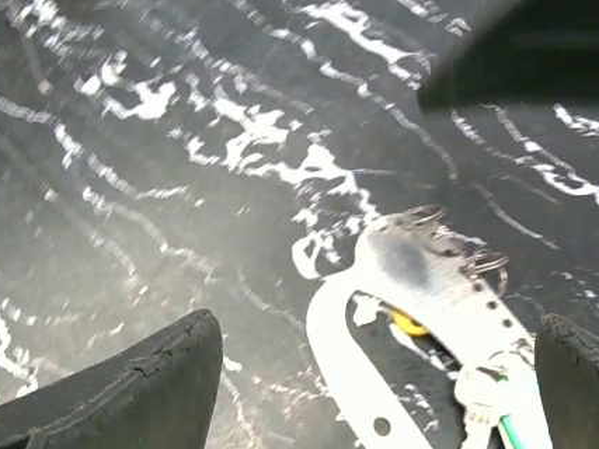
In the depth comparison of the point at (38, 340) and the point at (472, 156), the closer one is the point at (38, 340).
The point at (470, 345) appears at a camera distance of 245 mm.
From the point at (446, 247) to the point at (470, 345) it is 51 mm.
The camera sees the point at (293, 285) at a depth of 256 mm.
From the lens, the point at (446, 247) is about 277 mm away.
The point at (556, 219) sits 297 mm from the camera.
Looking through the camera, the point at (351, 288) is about 257 mm away.
